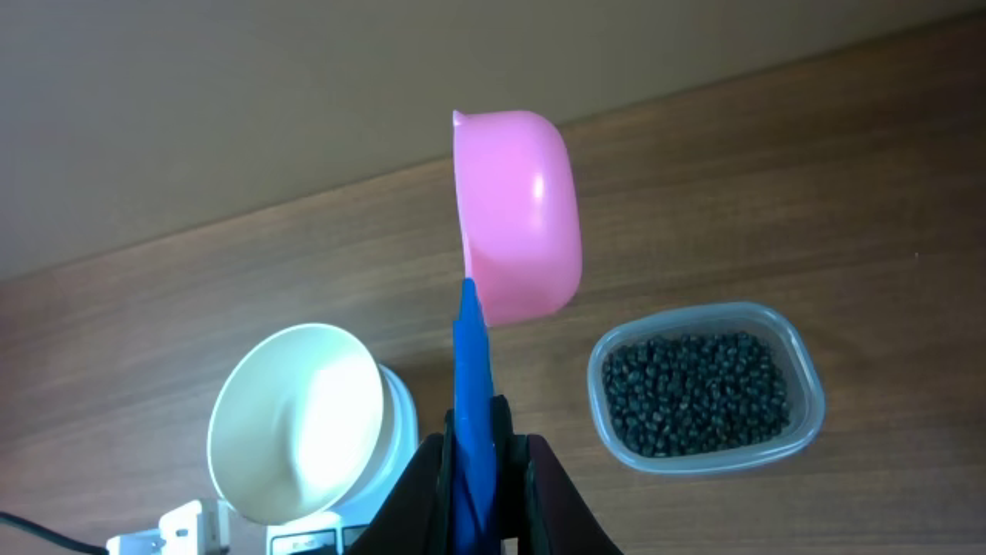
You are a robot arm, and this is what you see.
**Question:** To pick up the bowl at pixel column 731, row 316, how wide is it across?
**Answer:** Roughly 16.1 centimeters.

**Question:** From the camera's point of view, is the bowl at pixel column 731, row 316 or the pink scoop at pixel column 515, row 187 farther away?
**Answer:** The bowl.

